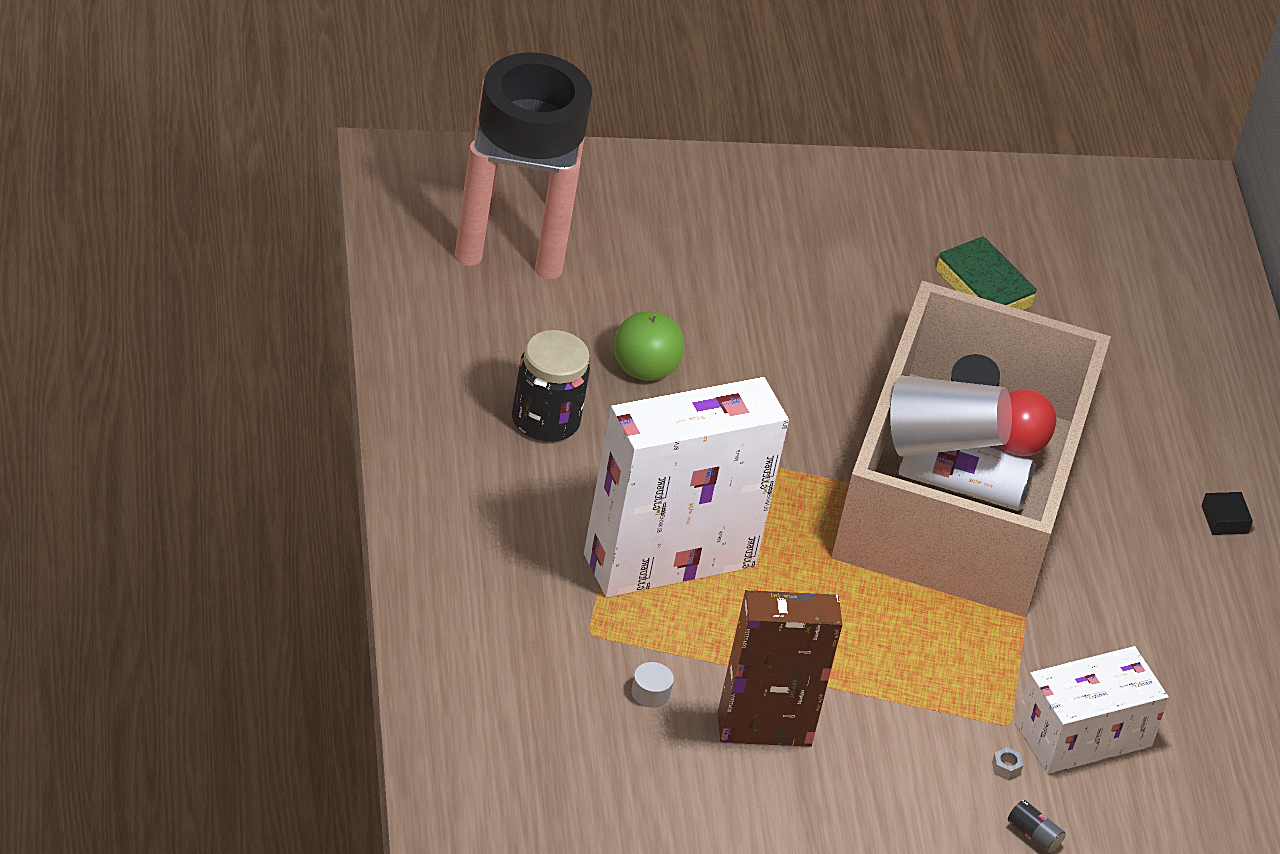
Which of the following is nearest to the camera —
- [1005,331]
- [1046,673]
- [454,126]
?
[1046,673]

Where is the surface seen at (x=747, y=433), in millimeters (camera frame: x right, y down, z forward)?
(102, 6, 3896)

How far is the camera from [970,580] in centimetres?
403.8

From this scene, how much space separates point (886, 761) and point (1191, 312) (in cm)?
76.3

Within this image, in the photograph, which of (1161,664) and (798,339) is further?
(798,339)

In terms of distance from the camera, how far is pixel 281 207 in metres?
5.296

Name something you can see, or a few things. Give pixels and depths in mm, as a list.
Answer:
- box [779, 668]: 3810 mm
- block [1227, 513]: 4163 mm

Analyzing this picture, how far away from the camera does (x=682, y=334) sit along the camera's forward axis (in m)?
4.202

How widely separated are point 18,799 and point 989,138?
1.751m

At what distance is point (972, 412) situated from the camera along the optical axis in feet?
13.254

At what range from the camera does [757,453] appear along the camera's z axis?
3923mm

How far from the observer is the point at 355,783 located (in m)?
4.634

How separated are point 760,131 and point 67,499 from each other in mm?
1168

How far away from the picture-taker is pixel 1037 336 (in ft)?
13.747

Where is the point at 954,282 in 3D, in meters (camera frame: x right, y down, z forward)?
(0.334, -0.153, 4.373)

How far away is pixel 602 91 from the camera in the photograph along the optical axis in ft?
18.200

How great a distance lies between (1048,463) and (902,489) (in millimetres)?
277

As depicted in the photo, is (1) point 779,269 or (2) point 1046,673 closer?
(2) point 1046,673
